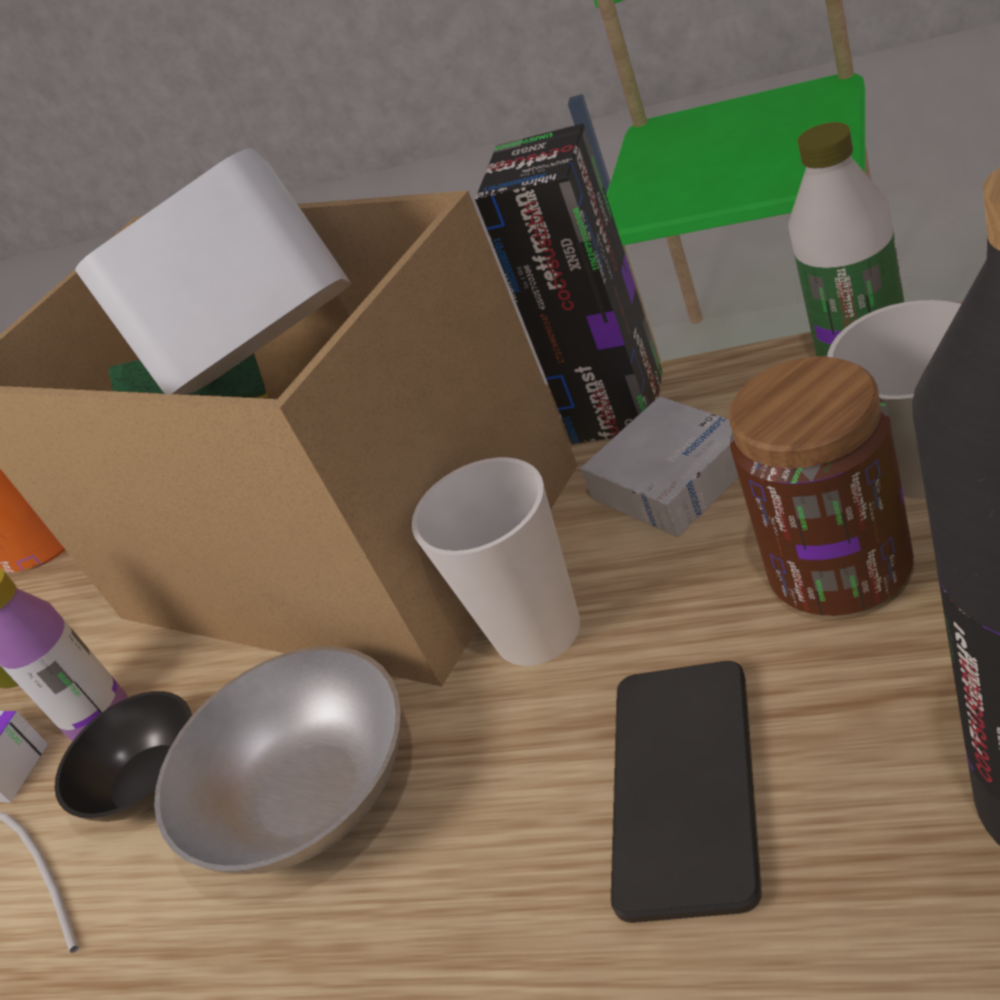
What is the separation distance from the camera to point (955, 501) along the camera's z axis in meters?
0.391

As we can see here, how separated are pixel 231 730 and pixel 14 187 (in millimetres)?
3940

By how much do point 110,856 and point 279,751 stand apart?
0.117 m

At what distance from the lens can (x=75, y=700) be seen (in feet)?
2.512

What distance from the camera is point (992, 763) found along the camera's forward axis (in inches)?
18.93

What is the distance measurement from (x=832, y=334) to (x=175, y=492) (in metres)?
0.419

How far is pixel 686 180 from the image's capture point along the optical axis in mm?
2005

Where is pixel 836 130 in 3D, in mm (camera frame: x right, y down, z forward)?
(196, -216, 686)

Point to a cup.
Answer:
(508,568)

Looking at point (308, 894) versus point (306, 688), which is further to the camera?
point (306, 688)

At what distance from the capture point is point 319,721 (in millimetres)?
715

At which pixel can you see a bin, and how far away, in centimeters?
(213,273), 66.2 centimeters

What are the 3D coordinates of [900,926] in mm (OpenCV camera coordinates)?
(174, 186, 512)

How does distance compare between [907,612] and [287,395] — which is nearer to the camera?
[287,395]

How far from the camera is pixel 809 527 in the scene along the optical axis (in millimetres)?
602

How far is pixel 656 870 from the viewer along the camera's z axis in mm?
563

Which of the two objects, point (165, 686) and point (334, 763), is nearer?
point (334, 763)

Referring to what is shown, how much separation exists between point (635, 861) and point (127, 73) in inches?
145.95

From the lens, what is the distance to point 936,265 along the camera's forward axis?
2368 mm
